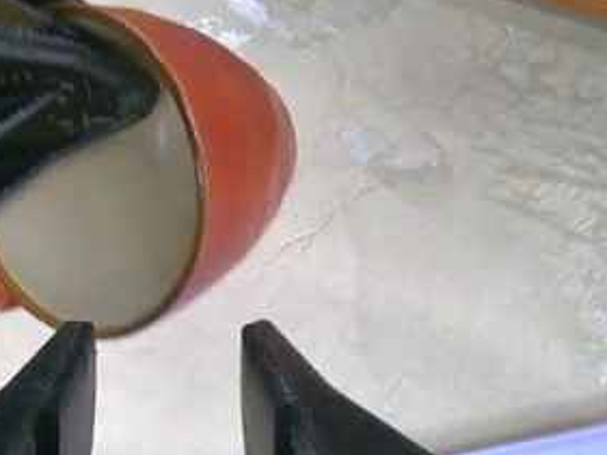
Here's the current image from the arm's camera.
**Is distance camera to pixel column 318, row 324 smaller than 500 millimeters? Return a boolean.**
True

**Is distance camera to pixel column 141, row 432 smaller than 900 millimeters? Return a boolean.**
True

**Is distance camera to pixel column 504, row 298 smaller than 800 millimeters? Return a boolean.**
True

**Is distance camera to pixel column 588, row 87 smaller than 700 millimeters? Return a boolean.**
True

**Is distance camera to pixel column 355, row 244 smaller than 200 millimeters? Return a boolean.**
False

